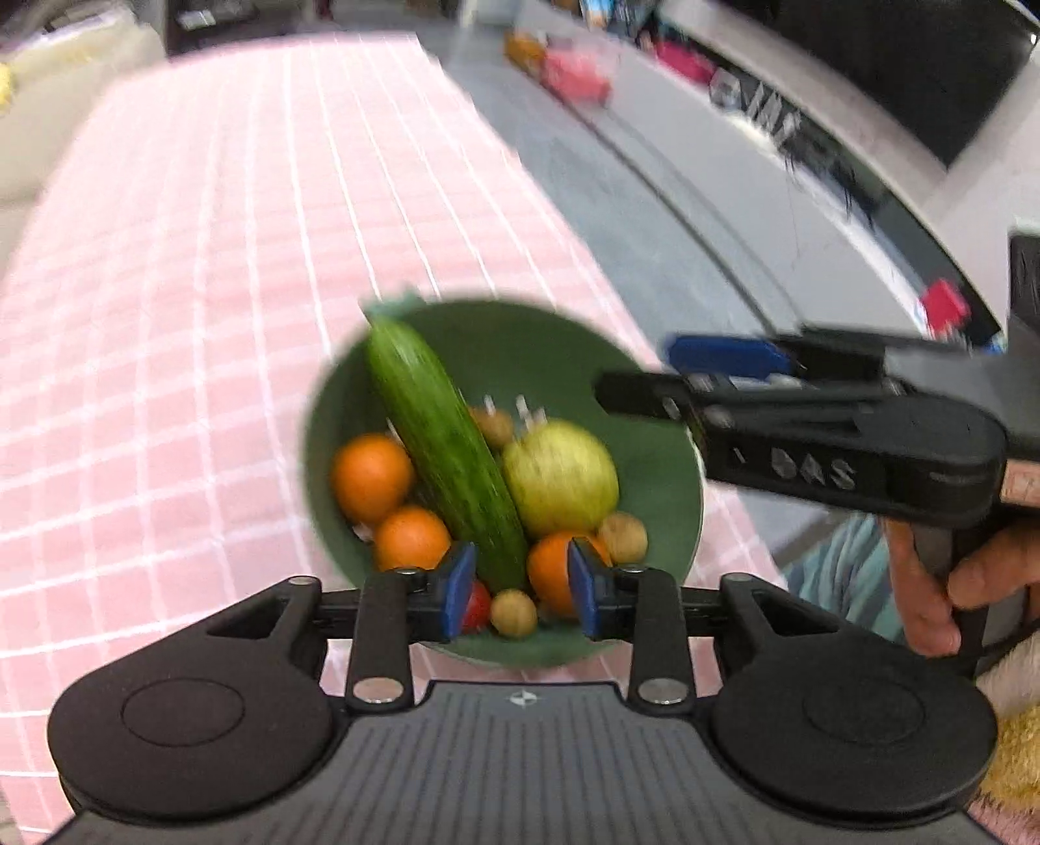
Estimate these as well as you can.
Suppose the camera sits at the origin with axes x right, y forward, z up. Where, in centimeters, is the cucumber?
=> (-4.3, 21.7, 0.9)
